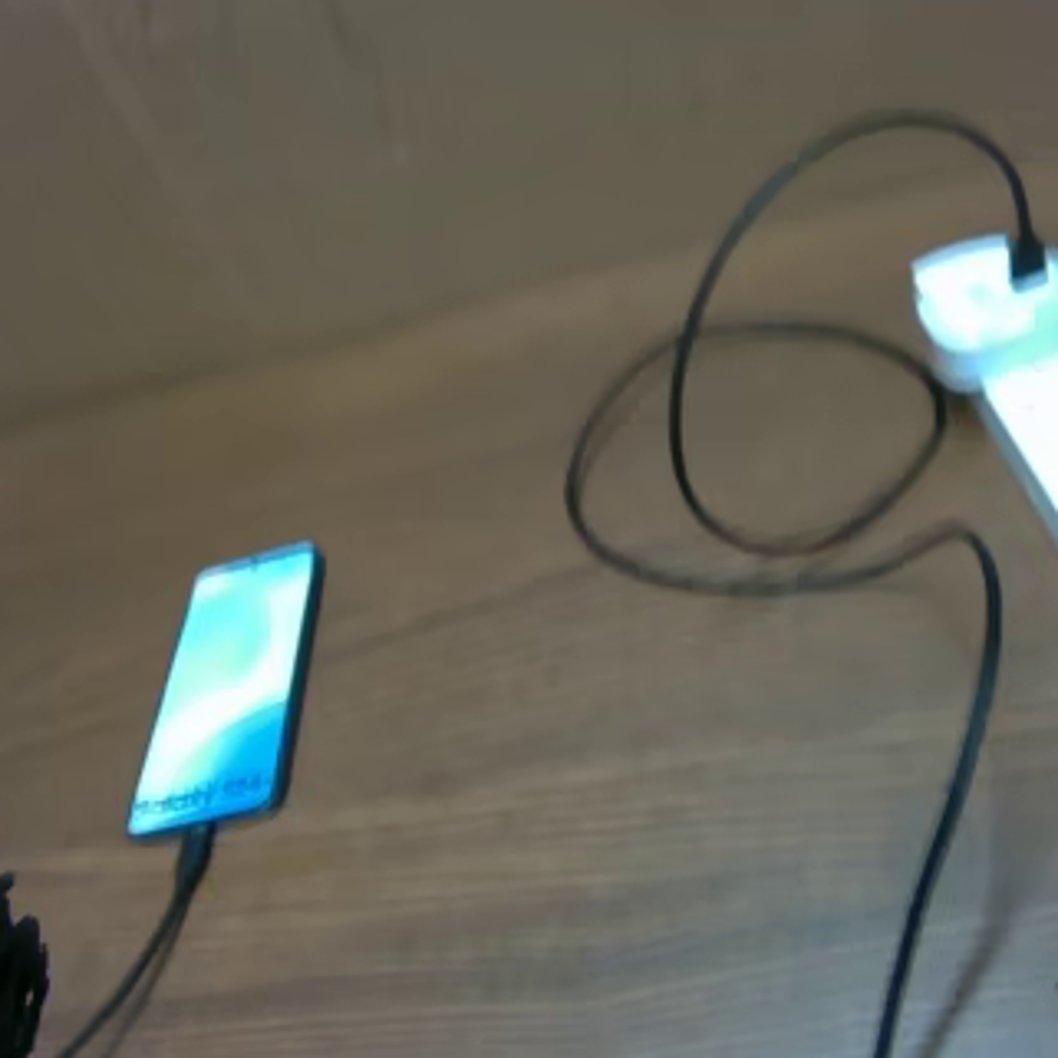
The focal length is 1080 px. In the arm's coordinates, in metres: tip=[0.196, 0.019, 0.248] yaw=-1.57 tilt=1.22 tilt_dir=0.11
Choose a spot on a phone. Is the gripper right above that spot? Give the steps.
Phone: at (215, 769)
Where the gripper would land: below the image
Error right in the image ≈ -0.247 m
Error up in the image ≈ 0.219 m
Image right, in the arm's axes = (cos(yaw), sin(yaw)) = (cos(-1.57), sin(-1.57)) = (0.001, -1.000)
Image up, in the arm's axes = (-sin(yaw), cos(yaw)) = (1.000, 0.001)
Move = error right · image right + error up · image up = -0.247 · (0.001, -1.000) + 0.219 · (1.000, 0.001) = (0.219, 0.247) m
Goal = tip + move = (0.196, 0.019) + (0.219, 0.247) = (0.415, 0.266) m
Distance to move = √(0.219² + 0.247²) = 0.330 m
Lined up (within 0.02 m)? 0.330 ≥ 0.02, so no
